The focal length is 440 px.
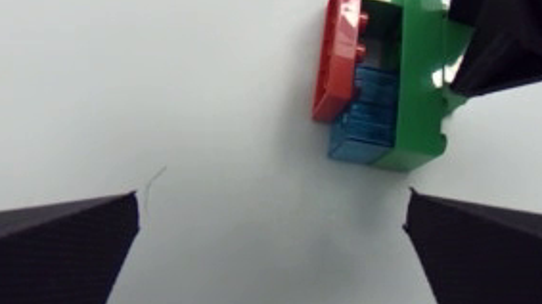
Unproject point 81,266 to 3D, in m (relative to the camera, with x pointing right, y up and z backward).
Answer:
(-0.039, -0.025, -0.083)

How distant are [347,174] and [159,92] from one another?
9.2 centimetres

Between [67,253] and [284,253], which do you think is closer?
[67,253]

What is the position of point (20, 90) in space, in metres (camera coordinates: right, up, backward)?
(-0.124, 0.027, -0.189)

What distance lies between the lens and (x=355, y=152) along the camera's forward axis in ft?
0.58

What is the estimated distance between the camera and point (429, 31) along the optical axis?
0.17 m

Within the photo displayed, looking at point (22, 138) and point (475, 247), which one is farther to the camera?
point (22, 138)

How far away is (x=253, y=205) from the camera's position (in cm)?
18.4

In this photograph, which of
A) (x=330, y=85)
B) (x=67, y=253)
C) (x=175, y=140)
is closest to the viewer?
(x=67, y=253)

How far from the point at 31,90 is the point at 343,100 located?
14.7cm

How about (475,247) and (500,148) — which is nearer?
(475,247)

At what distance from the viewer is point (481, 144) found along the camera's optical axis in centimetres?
19.5

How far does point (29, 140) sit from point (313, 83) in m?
0.14

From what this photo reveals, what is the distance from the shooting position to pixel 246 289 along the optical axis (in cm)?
17.7

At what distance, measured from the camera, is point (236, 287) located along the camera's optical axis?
0.18m

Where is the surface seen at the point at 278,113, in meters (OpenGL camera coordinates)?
(0.003, 0.017, -0.193)

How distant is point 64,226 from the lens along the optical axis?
0.250 feet

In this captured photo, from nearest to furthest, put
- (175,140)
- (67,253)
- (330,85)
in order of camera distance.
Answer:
1. (67,253)
2. (330,85)
3. (175,140)

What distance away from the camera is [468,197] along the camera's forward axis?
18.9 cm

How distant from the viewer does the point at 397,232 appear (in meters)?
0.18

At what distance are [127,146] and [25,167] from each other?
5.2cm

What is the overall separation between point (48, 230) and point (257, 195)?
4.69 inches

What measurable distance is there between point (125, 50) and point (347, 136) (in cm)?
11.1
